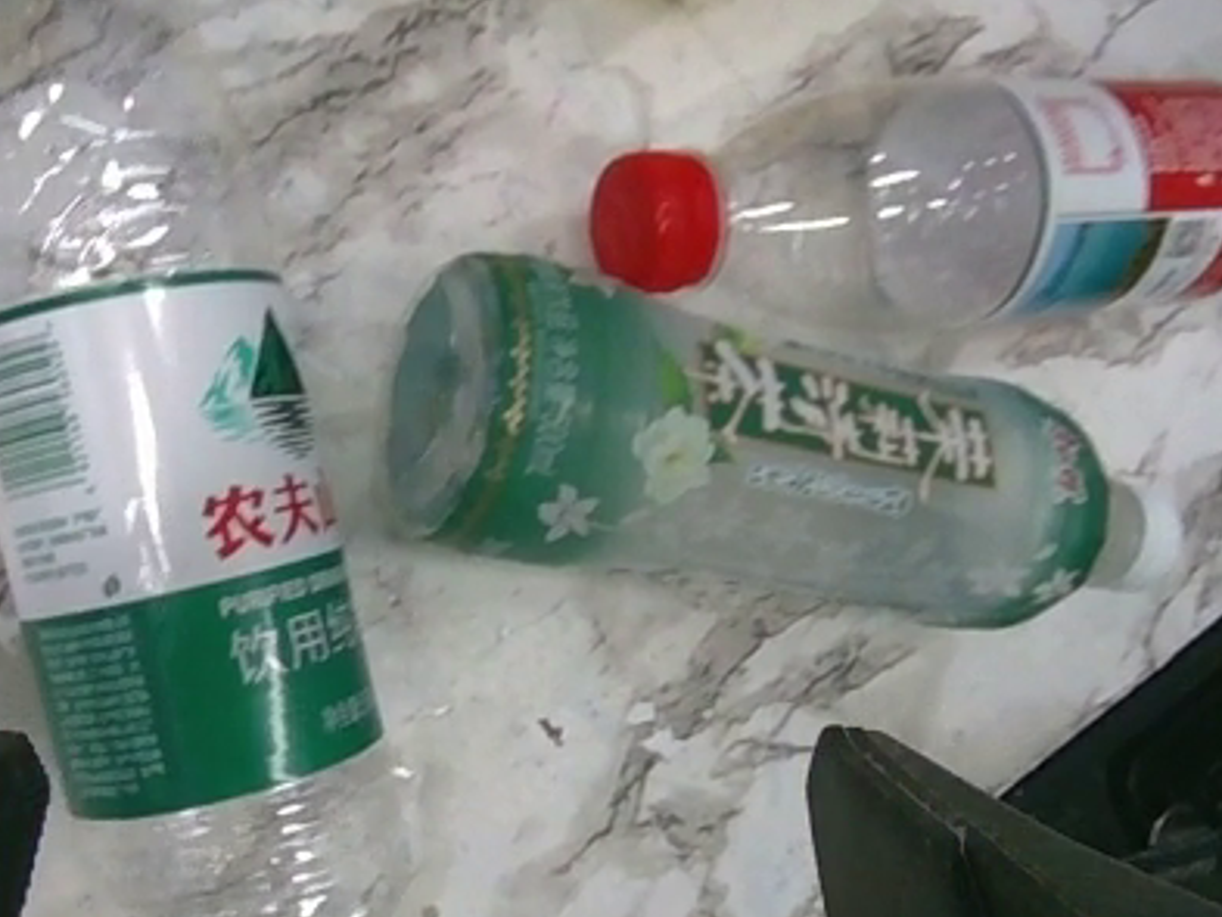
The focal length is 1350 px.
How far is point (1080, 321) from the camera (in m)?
0.416
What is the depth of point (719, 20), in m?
0.358
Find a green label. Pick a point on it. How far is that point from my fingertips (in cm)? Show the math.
Where the fingertips would meet: pixel (421, 757), depth ≈ 14.9 cm
Green label: pixel (206, 682), depth ≈ 23.5 cm
Ahead = object depth - fingertip depth = 23.5 - 14.9 = 8.6 cm
Right of the fingertips ≈ -4.2 cm
Down from the fingertips ≈ -0.2 cm
Total distance = √(ahead² + right² + down²) = √(8.6² + (-4.2)² + (-0.2)²) = 9.6 cm
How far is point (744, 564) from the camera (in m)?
0.304
